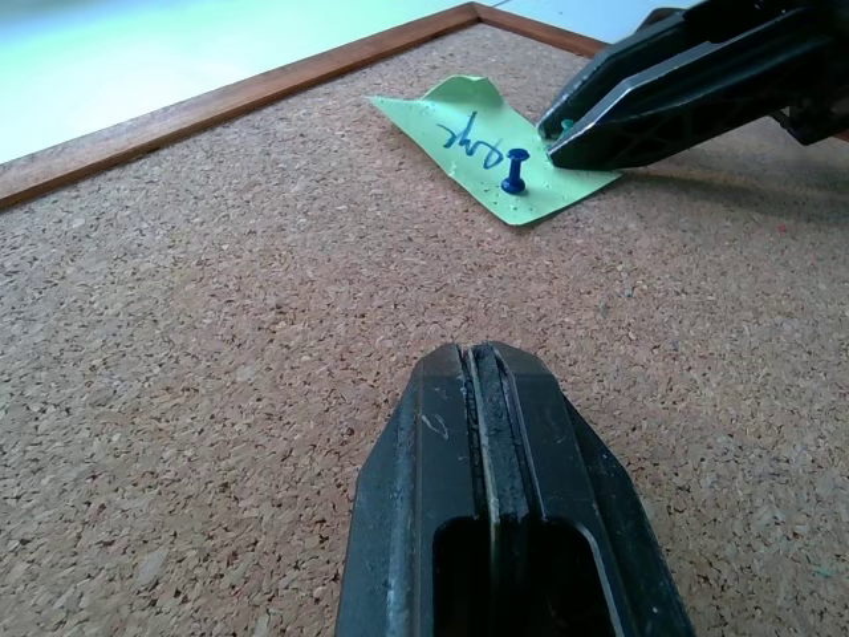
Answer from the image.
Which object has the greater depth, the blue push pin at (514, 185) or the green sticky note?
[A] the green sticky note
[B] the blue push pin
[A]
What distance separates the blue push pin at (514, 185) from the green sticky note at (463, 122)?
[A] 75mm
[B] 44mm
[B]
